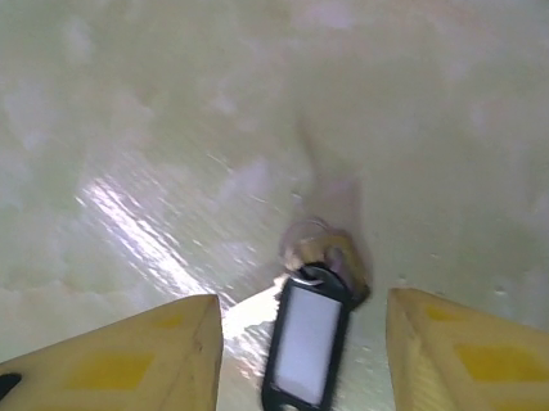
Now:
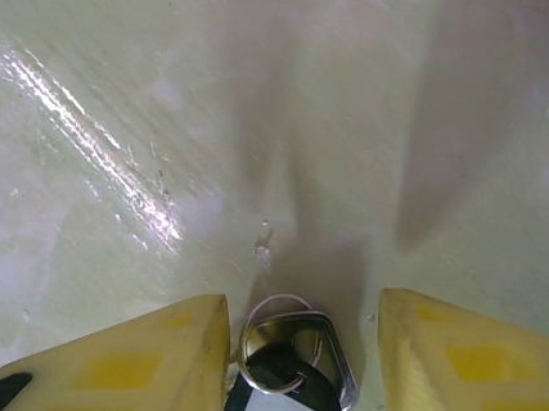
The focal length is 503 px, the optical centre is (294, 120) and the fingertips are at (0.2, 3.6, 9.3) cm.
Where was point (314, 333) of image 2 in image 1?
[333, 247]
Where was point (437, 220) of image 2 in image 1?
[407, 159]
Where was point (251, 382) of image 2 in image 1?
[293, 283]
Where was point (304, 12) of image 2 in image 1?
[303, 42]
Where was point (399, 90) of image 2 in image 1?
[368, 79]
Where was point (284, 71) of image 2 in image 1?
[295, 79]
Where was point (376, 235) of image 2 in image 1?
[368, 175]
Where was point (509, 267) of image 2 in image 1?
[462, 185]
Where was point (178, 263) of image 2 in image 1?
[241, 214]
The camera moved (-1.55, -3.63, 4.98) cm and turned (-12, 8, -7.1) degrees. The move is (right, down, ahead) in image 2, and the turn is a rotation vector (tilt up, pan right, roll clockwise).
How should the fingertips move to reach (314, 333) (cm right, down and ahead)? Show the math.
Same point in image 1: (333, 247)
Lens distortion: small
With the camera's turn undone = (333, 247) rotated by (12, -8, 7.1) degrees = (253, 139)
Disparity in y = 139 - 333 = -194 px
Pixels from centre = 139 - 120 = 19 px
Depth = (focal length × move down - pixels from centre × move ahead) / disparity = (503 × (-3.63) - 19 × 4.98) / (-194) = (-1825.89 - 94.62) / (-194) = -1920.51 / (-194) = 9.9 cm
Right of the camera = (x - centre x) × depth / focal length = (314 - 294) × 9.9 / 503 = 0.4 cm
Down from the camera = (y - centre y) × depth / focal length = (333 - 120) × 9.9 / 503 = 4.2 cm
From the fingertips = (right, down, depth) - fingertips = (0.4, 4.2, 9.9) - (0.2, 3.6, 9.3) = (0.2, 0.6, 0.6) cm
Between the fingers? yes
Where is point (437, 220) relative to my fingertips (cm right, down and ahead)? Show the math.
Same point in image 1: (407, 159)
Lens distortion: small
With the camera's turn undone = (407, 159) rotated by (12, -8, 7.1) degrees = (336, 63)
Disparity in y = 63 - 220 = -157 px
Pixels from centre = 63 - 120 = -57 px
Depth = (focal length × move down - pixels from centre × move ahead) / disparity = (503 × (-3.63) - (-57) × 4.98) / (-157) = (-1825.89 - (-283.86)) / (-157) = -1542.03 / (-157) = 9.8 cm
Right of the camera = (x - centre x) × depth / focal length = (437 - 294) × 9.8 / 503 = 2.8 cm
Down from the camera = (y - centre y) × depth / focal length = (220 - 120) × 9.8 / 503 = 1.9 cm
From the fingertips = (right, down, depth) - fingertips = (2.8, 1.9, 9.8) - (0.2, 3.6, 9.3) = (2.6, -1.7, 0.5) cm
Between the fingers? maybe
